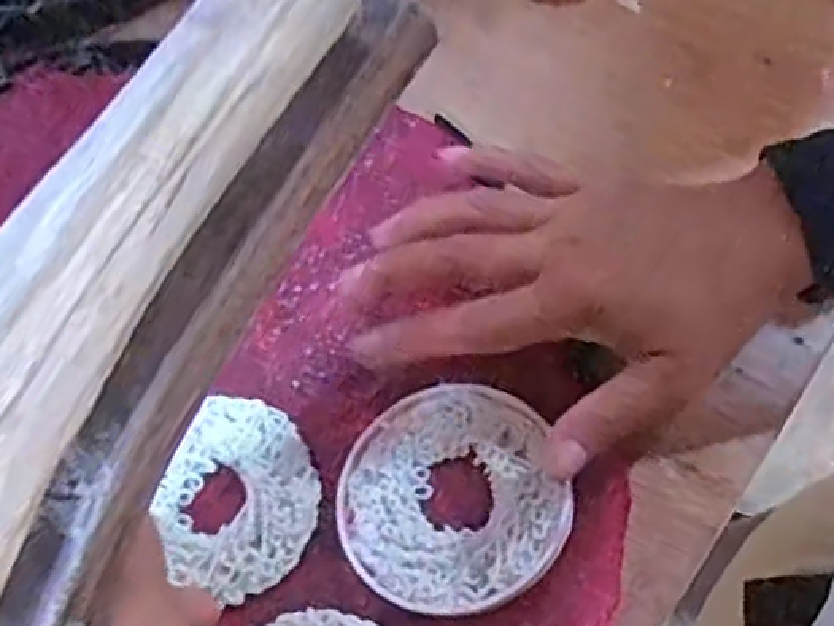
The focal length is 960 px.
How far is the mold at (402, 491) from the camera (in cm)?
36.3
